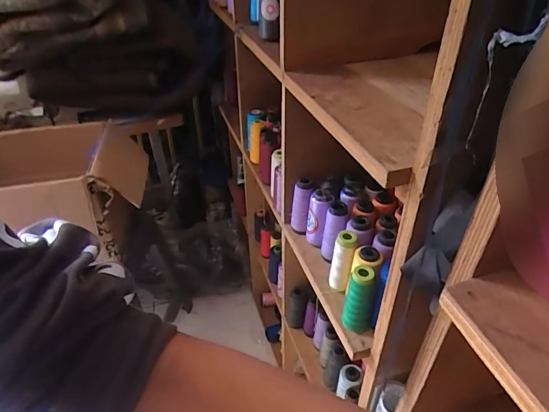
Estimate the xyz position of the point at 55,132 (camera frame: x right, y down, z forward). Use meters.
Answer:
(-0.538, -0.182, 0.969)

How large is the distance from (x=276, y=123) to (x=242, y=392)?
77.6 cm

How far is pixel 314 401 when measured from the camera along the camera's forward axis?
227mm

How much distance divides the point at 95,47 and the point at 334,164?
565 mm

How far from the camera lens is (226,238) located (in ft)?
4.932

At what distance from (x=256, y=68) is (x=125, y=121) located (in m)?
0.415

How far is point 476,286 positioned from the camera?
33.2cm

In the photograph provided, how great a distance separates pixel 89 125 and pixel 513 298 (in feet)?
3.098

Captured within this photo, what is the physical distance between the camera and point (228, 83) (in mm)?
1200

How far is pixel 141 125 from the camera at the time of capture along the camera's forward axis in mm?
1088

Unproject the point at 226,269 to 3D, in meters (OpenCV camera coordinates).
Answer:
(-0.183, 0.240, 1.492)

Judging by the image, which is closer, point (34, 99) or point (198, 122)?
point (34, 99)

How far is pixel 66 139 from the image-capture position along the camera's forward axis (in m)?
0.959

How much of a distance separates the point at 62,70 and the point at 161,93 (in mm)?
221

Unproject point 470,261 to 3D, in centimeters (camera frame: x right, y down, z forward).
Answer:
(16.9, 4.8, 33.9)

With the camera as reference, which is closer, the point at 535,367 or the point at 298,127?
the point at 535,367

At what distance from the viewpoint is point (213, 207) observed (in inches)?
64.01

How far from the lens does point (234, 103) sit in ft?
4.098

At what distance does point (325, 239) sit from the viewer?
717 millimetres

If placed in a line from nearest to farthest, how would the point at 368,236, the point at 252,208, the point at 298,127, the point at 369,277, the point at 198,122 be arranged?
1. the point at 369,277
2. the point at 368,236
3. the point at 298,127
4. the point at 252,208
5. the point at 198,122

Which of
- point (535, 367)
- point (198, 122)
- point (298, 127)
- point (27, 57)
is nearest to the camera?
point (535, 367)

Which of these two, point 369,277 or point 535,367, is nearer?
point 535,367

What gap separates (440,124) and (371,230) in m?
0.317
